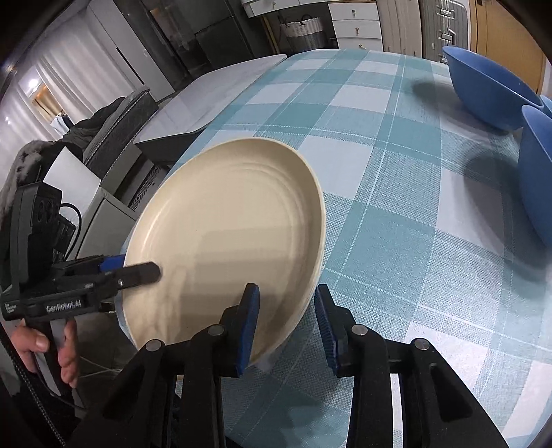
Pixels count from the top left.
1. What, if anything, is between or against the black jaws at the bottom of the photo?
The rim of the tilted cream dish is at the jaws, though it isn't clear whether they have closed on it.
2. Compare the depth of the cream plates near column 224, row 224 and the spot at column 300, row 267. Which is farther?
the cream plates near column 224, row 224
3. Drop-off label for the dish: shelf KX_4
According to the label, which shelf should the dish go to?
The dish should go to shelf KX_4.
4. Need the camera-distance difference: the spot at column 190, row 289 minus the spot at column 286, row 374. (Unit: millimetres)
30 mm
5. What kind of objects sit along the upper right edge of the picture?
They are blue bowls.
6. i need the depth for the spot at column 312, row 125
(Unit: millimetres)
226 mm
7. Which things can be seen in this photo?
Cream dish, blue bowls, checked table surface, chair, black grippers, a hand
